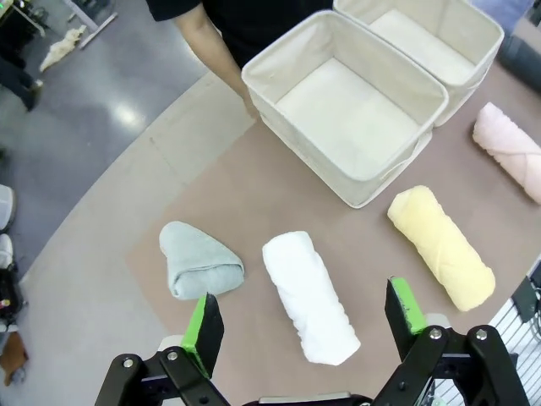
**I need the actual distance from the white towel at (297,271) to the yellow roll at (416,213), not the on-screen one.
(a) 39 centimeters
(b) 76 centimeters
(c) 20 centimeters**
(c) 20 centimeters

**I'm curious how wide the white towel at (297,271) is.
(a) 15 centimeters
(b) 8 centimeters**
(b) 8 centimeters

